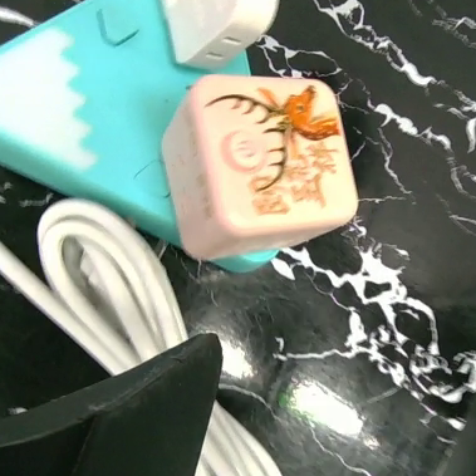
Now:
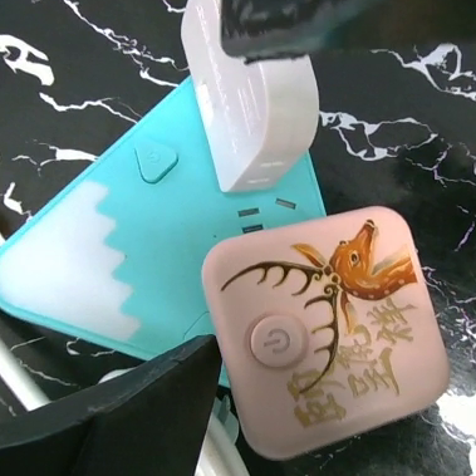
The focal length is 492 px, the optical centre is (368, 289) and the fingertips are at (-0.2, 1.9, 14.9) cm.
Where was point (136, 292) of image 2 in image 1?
[95, 132]
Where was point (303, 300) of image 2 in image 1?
[263, 127]
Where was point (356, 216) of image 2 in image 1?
[302, 81]
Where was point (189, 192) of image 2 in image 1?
[145, 60]
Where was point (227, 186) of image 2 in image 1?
[186, 57]
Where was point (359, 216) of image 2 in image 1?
[304, 81]
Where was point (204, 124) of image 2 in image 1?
[163, 7]
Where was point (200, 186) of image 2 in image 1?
[155, 57]
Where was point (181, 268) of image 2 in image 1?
[135, 121]
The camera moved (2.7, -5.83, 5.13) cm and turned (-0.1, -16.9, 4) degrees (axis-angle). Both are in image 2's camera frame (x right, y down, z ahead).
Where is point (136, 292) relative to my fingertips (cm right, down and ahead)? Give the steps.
In image 1: (95, 132)
Lens distortion: small
Without the rotation = (95, 132) rotated by (0.1, 16.9, -4) degrees = (253, 161)
Shift in y = 161 − 292 = -131 px
Pixels from centre = 161 − 289 = -128 px
Depth = (focal length × move down − pixels from centre × move ahead) ÷ shift = (492 × (-5.83) − (-128) × 5.13) ÷ (-131) = (-2868.36 − (-656.64)) ÷ (-131) = -2211.72 ÷ (-131) = 16.9 cm
Right of the camera = (x − centre x) × depth ÷ focal length = (136 − 368) × 16.9 ÷ 492 = -8.0 cm
Down from the camera = (y − centre y) × depth ÷ focal length = (292 − 289) × 16.9 ÷ 492 = 0.1 cm
From the fingertips = (right, down, depth) − fingertips = (-8.0, 0.1, 16.9) − (-0.2, 1.9, 14.9) = (-7.8, -1.8, 2.0) cm
Would closing now pinch that exact spot? no
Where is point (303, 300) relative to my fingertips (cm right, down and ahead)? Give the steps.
In image 1: (263, 127)
Lens distortion: small
Without the rotation = (263, 127) rotated by (0.1, 16.9, -4) degrees = (399, 132)
Shift in y = 132 − 300 = -168 px
Pixels from centre = 132 − 289 = -157 px
Depth = (focal length × move down − pixels from centre × move ahead) ÷ shift = (492 × (-5.83) − (-157) × 5.13) ÷ (-168) = (-2868.36 − (-805.41)) ÷ (-168) = -2062.95 ÷ (-168) = 12.3 cm
Right of the camera = (x − centre x) × depth ÷ focal length = (303 − 368) × 12.3 ÷ 492 = -1.6 cm
Down from the camera = (y − centre y) × depth ÷ focal length = (300 − 289) × 12.3 ÷ 492 = 0.3 cm
From the fingertips = (right, down, depth) − fingertips = (-1.6, 0.3, 12.3) − (-0.2, 1.9, 14.9) = (-1.4, -1.6, -2.6) cm
Would closing now pinch that exact spot? no
